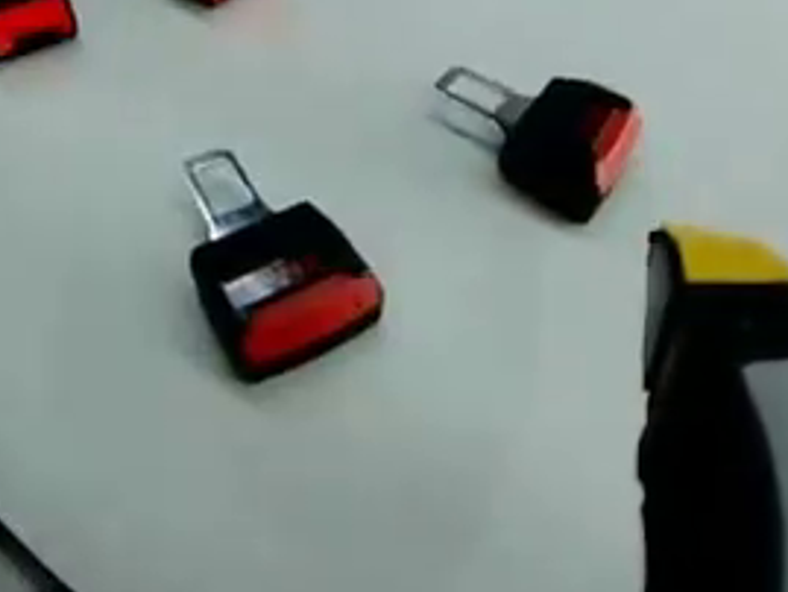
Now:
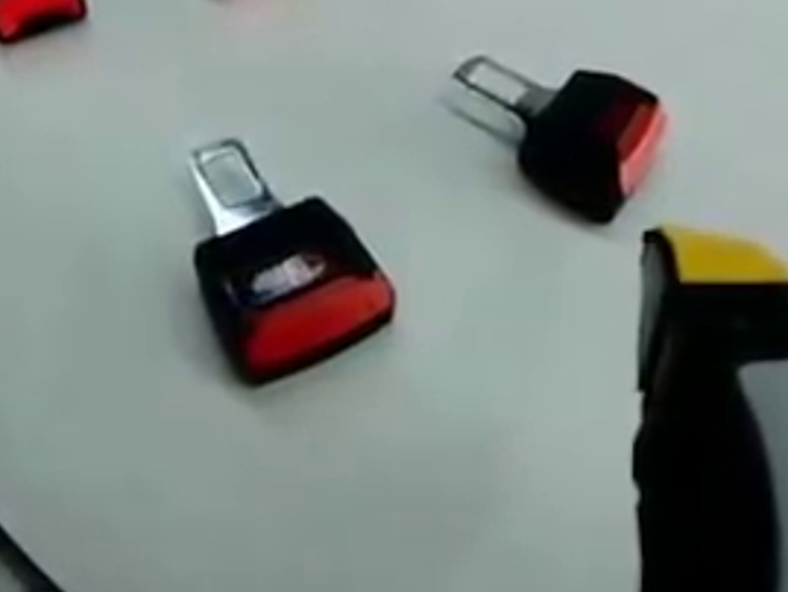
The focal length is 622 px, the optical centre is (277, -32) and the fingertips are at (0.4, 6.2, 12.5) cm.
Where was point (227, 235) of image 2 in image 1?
[220, 240]
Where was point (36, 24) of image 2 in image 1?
[29, 43]
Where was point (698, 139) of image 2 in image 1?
[672, 141]
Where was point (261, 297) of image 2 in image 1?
[255, 297]
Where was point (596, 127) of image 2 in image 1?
[574, 132]
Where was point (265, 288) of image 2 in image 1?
[258, 289]
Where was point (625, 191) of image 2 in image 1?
[602, 192]
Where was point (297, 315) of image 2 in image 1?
[290, 313]
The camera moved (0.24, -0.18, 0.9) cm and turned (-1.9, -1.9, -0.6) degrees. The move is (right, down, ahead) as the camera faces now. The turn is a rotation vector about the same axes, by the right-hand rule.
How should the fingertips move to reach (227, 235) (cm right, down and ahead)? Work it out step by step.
Match in image 1: (220, 240)
Lens distortion: significant, but it mostly cancels in the depth
Corrected for the turn = (220, 240) rotated by (1.9, 1.9, 0.6) degrees = (239, 215)
Parallax in y = 215 - 235 = -20 px
Pixels from centre = 215 - (-32) = 247 px
Depth = (focal length * move down - pixels from centre * move ahead) / parallax = (622 * (-0.18) - 247 * 0.9) / (-20) = (-111.96 - 222.3) / (-20) = -334.26 / (-20) = 16.7 cm
Right of the camera ~ -1.5 cm
Down from the camera ~ 7.7 cm
From the fingertips = (right, down, depth) - fingertips = (-1.5, 7.7, 16.7) - (0.4, 6.2, 12.5) = (-1.9, 1.5, 4.2) cm
Would the fingertips close on that exact spot? no
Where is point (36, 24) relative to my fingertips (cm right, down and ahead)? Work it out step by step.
Match in image 1: (29, 43)
Lens distortion: too large to triangulate
Estimated depth ~ 28.6 cm
Right of the camera ~ -11.8 cm
Down from the camera ~ 2.8 cm
From the fingertips = (right, down, depth) - fingertips = (-11.8, 2.8, 28.6) - (0.4, 6.2, 12.5) = (-12.2, -3.4, 16.1) cm
Would the fingertips close on that exact spot? no
